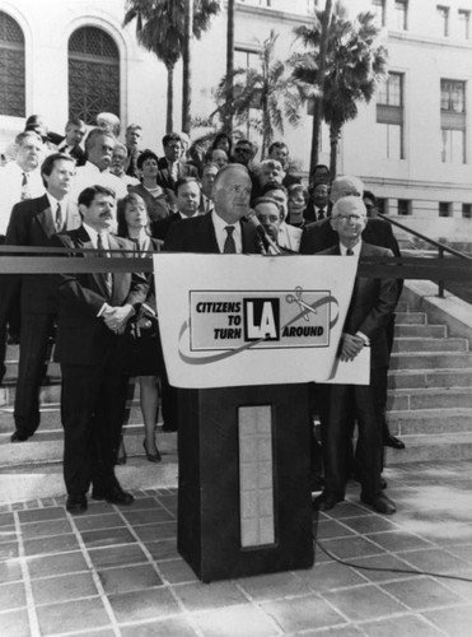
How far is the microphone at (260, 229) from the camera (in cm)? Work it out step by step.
Opposite edges: (250, 208), (273, 255)
Real span across the line of sight ~ 25.3 cm
Apparent span = sqrt((273 - 250)**2 + (255 - 208)**2) = 52 px
Focal length ~ 700 px
Depth = focal length * real span / apparent span = 700 * 25.3 / 52 = 340.6 cm
